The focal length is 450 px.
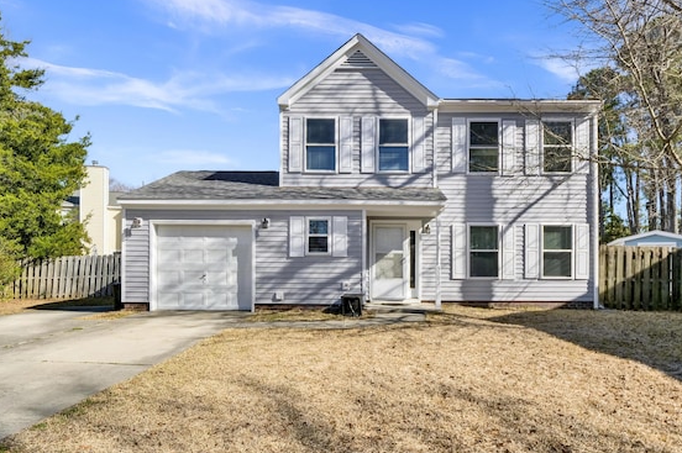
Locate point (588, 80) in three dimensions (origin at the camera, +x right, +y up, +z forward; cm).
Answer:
(609, 358, 1087)

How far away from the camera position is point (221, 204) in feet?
39.7

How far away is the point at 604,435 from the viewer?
397cm

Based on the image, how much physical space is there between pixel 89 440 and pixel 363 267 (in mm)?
8689

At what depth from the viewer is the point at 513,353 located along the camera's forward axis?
7.07 meters

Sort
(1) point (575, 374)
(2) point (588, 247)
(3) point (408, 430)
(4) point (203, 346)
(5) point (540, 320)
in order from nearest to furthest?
1. (3) point (408, 430)
2. (1) point (575, 374)
3. (4) point (203, 346)
4. (5) point (540, 320)
5. (2) point (588, 247)

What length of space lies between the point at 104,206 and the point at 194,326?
22.1 m

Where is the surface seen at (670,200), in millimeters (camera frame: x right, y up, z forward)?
(17673, 1390, 23564)

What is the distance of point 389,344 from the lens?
25.3ft

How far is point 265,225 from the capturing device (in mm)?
12248

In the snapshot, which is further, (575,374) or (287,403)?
(575,374)

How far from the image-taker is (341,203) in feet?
39.1

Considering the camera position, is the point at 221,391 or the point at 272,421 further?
the point at 221,391

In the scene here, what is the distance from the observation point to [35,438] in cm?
389

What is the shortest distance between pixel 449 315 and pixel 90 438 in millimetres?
8841

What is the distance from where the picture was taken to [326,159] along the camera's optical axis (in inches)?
516

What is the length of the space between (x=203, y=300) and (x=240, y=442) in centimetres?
909

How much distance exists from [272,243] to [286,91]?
4401 mm

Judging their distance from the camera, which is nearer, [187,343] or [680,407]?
[680,407]

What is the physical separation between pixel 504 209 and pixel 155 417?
11.4 m

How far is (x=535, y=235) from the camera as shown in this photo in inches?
520

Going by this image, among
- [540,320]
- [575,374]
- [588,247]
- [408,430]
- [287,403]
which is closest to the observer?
[408,430]

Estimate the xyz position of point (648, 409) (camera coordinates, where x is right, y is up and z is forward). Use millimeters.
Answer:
(3284, -1956, 4673)
